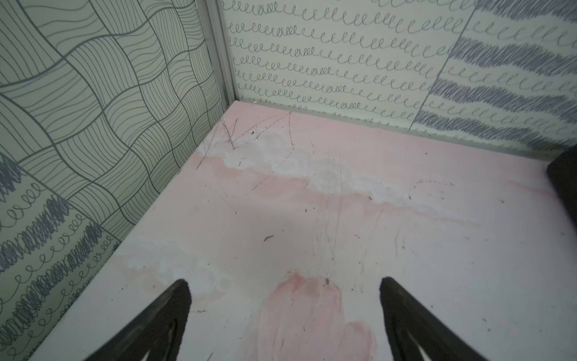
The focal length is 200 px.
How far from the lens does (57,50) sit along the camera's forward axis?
0.197 meters

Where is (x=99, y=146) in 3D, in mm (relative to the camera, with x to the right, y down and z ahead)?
(-229, -34, 249)

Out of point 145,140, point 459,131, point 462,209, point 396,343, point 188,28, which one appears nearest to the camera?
point 396,343

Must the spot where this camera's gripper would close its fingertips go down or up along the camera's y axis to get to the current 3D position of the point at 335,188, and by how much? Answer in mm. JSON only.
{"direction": "up", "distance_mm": 34}

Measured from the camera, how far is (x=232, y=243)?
0.254m

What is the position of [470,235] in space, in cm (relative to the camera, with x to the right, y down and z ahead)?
(23.1, 6.9, 25.0)

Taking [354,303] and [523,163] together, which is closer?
[354,303]

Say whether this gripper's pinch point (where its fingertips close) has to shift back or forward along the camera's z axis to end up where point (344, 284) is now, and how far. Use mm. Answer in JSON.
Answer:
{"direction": "forward", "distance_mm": 127}

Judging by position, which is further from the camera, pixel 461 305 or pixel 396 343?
pixel 461 305

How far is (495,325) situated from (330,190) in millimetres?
207

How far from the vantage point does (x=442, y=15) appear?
284 mm

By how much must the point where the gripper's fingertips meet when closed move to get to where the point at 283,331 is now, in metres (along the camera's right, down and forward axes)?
(-0.001, 0.092, 0.103)

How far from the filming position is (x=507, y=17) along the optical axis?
267 mm

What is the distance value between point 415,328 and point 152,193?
1.249 feet

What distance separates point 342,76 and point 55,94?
15.66 inches

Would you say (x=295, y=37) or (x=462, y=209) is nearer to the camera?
(x=462, y=209)

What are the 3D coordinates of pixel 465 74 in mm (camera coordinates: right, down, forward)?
(289, -153, 322)

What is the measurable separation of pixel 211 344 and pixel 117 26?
13.71 inches

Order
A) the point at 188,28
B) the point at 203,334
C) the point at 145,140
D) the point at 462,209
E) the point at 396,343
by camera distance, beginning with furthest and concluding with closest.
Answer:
the point at 188,28
the point at 145,140
the point at 462,209
the point at 203,334
the point at 396,343

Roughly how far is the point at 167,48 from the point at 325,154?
29.5cm

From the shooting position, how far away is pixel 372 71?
0.360 meters

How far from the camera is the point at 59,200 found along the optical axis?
0.727 feet

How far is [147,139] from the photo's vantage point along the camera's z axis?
0.310m

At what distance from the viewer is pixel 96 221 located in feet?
0.865

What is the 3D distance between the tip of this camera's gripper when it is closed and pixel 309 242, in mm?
162

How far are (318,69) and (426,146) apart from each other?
23.3 centimetres

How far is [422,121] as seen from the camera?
0.390 metres
